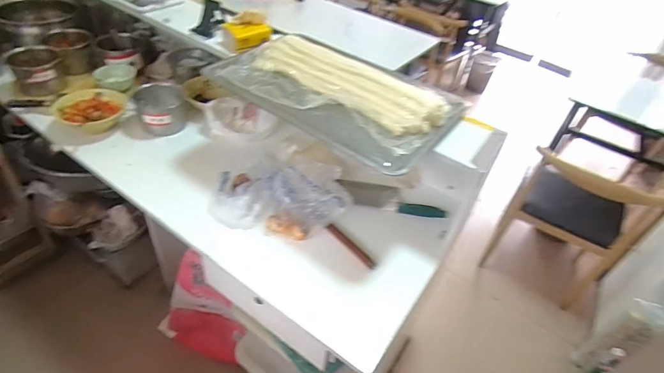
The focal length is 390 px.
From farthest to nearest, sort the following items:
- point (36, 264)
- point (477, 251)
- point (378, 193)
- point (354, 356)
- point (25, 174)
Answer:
point (477, 251), point (36, 264), point (25, 174), point (378, 193), point (354, 356)

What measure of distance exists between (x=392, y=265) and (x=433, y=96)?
0.40m

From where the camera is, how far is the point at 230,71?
3.241 ft

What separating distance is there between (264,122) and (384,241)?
0.54 meters

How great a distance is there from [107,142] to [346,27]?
1.47m

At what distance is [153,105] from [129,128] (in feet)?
0.32

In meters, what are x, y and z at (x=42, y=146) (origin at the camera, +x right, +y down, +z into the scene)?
(-0.967, -0.133, 1.315)

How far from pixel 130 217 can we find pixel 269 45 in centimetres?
77.1

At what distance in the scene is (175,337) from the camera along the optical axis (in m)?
1.40

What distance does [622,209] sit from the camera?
1532 millimetres

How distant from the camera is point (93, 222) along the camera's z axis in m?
1.34

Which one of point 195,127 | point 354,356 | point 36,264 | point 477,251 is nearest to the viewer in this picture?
point 354,356

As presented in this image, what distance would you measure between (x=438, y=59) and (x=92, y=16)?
165.8 cm

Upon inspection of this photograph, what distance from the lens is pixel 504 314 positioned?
1.53 m

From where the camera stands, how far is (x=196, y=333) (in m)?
1.33

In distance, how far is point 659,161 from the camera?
2059 mm

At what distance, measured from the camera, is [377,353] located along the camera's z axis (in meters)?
0.76

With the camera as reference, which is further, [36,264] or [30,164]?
[36,264]

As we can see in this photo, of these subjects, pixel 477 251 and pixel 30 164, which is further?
pixel 477 251

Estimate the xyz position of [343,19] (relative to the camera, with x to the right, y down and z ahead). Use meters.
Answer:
(0.064, -0.907, 2.138)

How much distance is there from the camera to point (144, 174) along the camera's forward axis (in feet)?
3.40

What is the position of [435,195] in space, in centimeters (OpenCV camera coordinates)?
(29.3, 2.6, 110.9)
